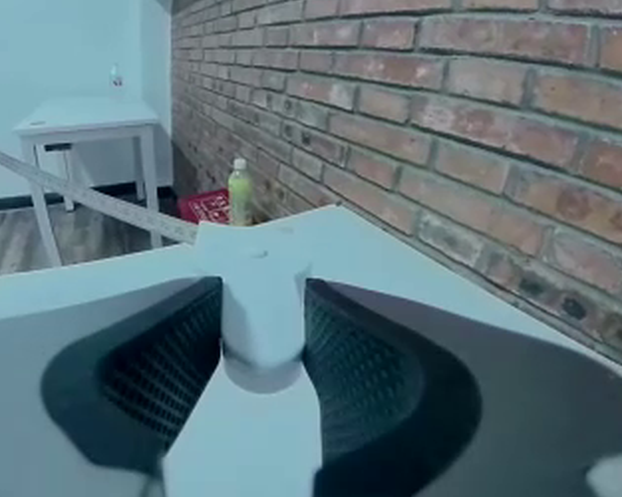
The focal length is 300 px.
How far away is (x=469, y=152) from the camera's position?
0.382 metres

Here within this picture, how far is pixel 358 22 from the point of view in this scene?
0.427 meters

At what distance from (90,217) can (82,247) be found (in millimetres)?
321

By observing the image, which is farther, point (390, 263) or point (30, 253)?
point (30, 253)

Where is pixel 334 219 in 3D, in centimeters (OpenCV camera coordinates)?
(4.4, -5.2, 56.7)

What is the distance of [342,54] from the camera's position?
48.1 cm

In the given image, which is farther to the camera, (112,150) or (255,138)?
(112,150)

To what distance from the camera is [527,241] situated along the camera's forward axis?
36.3cm

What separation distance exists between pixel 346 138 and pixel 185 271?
371 mm

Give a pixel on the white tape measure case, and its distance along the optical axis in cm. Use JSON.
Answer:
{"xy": [263, 297], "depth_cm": 11.8}

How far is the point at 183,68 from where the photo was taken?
1266 mm

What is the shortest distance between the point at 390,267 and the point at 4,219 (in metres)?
2.276

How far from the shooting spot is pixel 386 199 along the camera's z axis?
0.525 metres

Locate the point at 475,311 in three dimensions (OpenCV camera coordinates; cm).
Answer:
(21.4, 9.1, 39.9)

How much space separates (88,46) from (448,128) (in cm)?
197.8

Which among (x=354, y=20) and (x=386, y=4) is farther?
(x=354, y=20)

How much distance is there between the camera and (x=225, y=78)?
88.9cm

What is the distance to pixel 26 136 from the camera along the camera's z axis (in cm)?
78.6
